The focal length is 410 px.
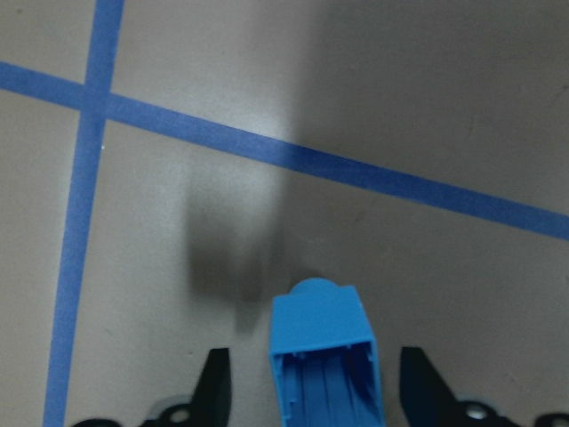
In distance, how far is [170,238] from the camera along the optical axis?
170 mm

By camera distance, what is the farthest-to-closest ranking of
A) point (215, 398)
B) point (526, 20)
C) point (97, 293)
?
point (97, 293), point (526, 20), point (215, 398)

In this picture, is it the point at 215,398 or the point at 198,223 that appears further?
the point at 198,223

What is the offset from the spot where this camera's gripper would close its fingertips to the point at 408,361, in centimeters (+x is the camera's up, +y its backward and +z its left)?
(0.4, 1.1, -3.2)

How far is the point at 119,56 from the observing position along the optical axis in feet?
0.50

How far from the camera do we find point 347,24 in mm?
148

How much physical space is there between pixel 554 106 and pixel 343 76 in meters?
0.08

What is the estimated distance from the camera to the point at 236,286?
17.6 centimetres

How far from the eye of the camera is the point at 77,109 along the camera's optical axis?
157mm

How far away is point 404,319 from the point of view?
18.0 cm

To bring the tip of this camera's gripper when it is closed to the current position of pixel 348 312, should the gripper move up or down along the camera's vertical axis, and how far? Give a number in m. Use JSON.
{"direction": "up", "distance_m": 0.025}

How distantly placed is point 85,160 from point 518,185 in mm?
172

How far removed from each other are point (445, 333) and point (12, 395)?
0.20 m

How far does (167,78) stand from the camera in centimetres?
15.4

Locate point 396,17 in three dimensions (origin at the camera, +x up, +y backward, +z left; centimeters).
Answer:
(7.1, -14.8, -3.9)

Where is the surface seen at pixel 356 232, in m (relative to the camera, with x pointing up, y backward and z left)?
(-0.007, -0.169, -0.028)

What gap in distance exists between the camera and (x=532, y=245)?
0.562 feet

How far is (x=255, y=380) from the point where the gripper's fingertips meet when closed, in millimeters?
43

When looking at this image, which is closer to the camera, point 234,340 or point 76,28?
point 76,28

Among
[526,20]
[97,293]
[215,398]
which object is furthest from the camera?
[97,293]

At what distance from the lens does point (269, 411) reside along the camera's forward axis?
0.19m

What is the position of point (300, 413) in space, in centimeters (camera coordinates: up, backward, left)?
(-6.6, -13.7, -0.4)

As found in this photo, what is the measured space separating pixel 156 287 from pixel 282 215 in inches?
2.47

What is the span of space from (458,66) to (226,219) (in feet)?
0.35

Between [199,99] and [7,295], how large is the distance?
0.12 meters

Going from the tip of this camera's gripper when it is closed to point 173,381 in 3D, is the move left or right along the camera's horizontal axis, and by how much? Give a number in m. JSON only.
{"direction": "left", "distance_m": 0.064}

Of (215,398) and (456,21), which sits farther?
(456,21)
